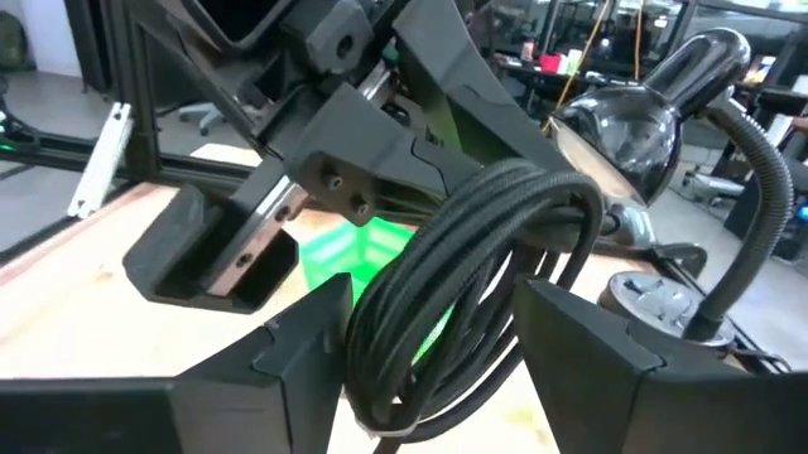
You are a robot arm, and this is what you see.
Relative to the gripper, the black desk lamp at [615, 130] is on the right.
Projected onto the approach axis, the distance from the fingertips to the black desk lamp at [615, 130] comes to 27.5 cm.
